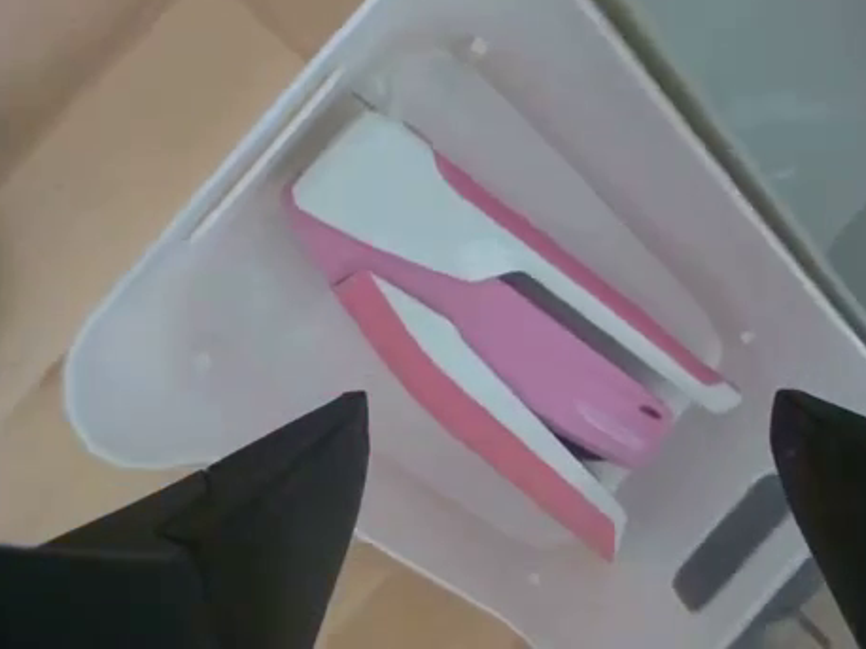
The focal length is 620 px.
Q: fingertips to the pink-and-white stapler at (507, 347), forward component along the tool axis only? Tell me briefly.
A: Approx. 0.080 m.
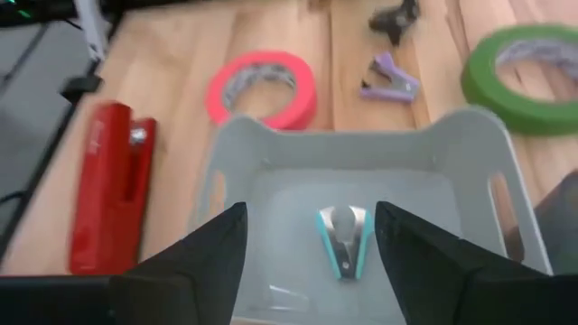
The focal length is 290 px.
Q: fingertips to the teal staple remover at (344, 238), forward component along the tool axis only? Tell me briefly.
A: Approx. 0.108 m.
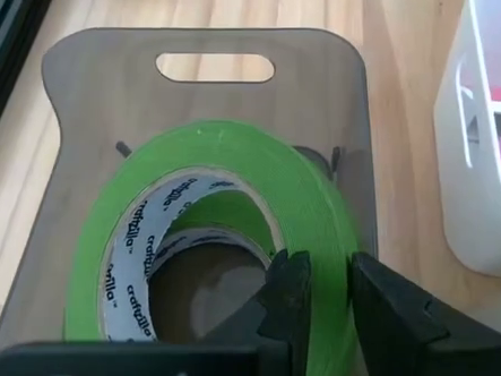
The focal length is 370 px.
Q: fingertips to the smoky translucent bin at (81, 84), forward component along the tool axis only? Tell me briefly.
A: Approx. 0.171 m.
